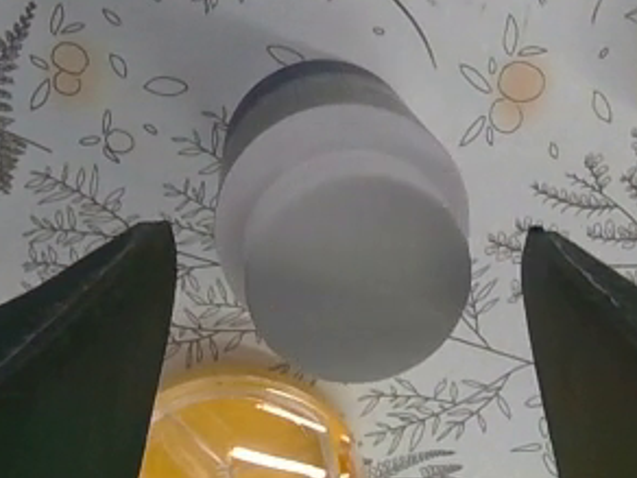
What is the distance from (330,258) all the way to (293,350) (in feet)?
0.058

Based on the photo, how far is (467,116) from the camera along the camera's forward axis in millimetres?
226

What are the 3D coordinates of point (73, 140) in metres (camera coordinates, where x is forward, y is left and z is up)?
(0.220, 0.063, 0.025)

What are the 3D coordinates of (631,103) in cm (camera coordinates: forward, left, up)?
(22.8, -8.6, 3.7)

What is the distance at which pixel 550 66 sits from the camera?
0.731ft

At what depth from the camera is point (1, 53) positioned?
0.211 meters

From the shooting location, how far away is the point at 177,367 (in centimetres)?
24.5

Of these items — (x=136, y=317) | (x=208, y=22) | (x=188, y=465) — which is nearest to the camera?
(x=136, y=317)

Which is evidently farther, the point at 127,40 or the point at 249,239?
the point at 127,40

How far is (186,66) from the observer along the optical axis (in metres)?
0.216

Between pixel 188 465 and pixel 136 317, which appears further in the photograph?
pixel 188 465

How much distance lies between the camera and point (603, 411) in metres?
0.105

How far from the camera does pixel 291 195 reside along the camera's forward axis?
14.1 centimetres

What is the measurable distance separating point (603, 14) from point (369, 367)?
0.126 metres

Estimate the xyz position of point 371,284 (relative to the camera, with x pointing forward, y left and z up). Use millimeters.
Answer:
(144, -9, -7)

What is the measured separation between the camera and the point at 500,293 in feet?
0.803

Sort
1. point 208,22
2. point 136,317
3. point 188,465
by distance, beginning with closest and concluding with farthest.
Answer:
point 136,317 → point 208,22 → point 188,465

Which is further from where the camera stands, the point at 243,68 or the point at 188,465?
the point at 188,465

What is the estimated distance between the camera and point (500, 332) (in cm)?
24.9

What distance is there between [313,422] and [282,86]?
91 mm

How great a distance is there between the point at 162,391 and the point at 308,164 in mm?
108

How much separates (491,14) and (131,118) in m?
0.097

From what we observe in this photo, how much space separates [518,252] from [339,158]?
11.3cm
